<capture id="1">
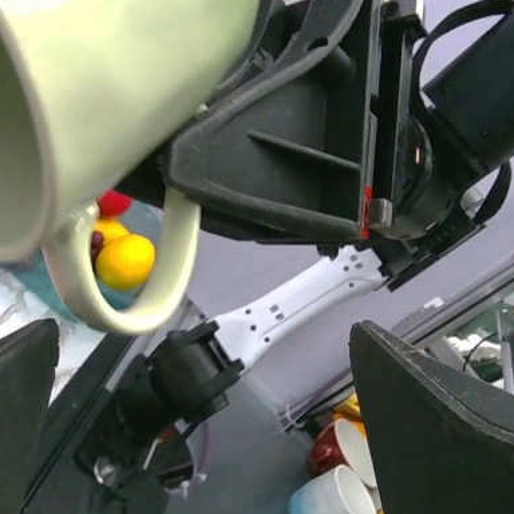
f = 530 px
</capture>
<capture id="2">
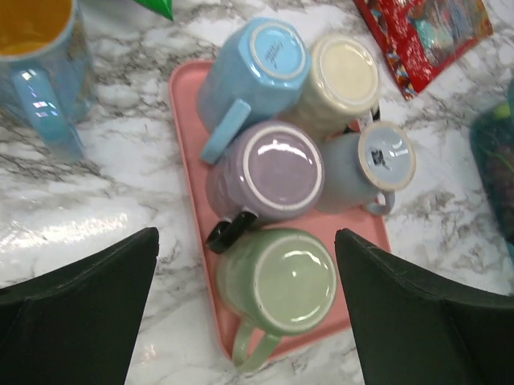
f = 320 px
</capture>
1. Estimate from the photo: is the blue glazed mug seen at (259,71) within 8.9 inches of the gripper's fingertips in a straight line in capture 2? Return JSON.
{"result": true}
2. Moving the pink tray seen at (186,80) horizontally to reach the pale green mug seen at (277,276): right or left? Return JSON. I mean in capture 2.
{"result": "right"}
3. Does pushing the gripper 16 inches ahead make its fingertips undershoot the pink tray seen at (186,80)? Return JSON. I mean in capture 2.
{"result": false}
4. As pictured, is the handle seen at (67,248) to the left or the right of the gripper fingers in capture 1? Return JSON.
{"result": "left"}
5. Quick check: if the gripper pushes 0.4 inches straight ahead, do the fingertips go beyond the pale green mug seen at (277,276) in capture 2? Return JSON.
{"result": false}
